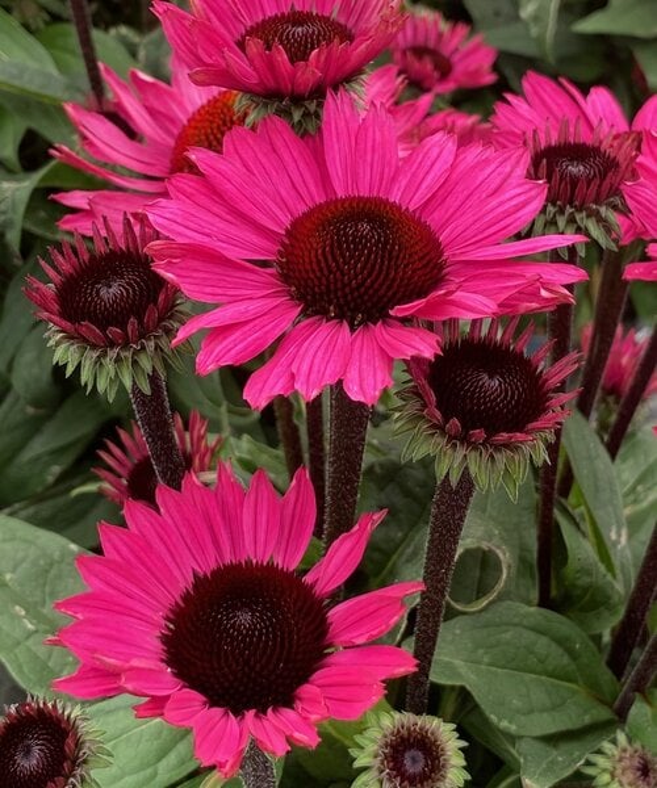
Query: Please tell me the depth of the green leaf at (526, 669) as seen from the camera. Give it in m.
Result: 0.487 m
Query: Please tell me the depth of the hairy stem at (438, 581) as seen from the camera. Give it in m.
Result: 0.418 m
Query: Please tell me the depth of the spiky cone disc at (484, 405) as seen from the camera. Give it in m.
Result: 0.384 m
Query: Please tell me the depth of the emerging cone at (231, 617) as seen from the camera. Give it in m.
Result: 0.379 m
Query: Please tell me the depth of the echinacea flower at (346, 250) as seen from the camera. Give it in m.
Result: 0.394 m
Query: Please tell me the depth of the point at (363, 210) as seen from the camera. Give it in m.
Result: 0.407 m
